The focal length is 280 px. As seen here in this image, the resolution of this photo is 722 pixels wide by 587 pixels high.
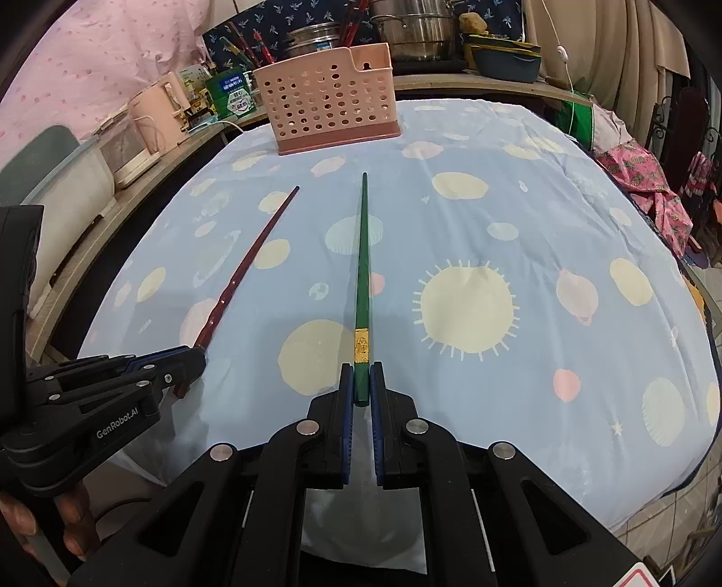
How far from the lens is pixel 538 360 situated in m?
0.130

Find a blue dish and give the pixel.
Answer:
(505, 61)

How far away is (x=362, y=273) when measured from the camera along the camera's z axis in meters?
0.171

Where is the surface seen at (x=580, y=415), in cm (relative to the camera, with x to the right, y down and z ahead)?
(11.4, 5.9, 10.5)

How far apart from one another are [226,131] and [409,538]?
0.926 meters

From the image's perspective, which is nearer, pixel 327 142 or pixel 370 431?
pixel 370 431

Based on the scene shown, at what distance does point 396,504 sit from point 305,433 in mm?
69

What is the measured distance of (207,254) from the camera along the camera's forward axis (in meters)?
0.244

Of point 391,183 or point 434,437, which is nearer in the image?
point 434,437

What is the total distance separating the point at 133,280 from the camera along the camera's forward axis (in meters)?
0.258

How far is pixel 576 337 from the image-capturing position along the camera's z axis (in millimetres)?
130

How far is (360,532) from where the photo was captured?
9.6 cm

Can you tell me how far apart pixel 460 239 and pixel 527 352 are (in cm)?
9.6

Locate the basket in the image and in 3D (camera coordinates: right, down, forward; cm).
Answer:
(331,102), at (-4.2, -26.8, 30.1)

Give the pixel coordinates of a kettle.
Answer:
(153, 113)

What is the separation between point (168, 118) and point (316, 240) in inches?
31.73

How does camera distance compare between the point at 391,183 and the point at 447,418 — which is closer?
the point at 447,418

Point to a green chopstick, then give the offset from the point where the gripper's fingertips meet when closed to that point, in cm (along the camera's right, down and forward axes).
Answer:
[362, 262], offset (-0.2, -6.3, 5.0)

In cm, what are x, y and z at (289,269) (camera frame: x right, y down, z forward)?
(-5.6, -2.5, 20.4)

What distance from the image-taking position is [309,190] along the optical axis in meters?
0.273

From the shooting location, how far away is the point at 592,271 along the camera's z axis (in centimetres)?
15.3
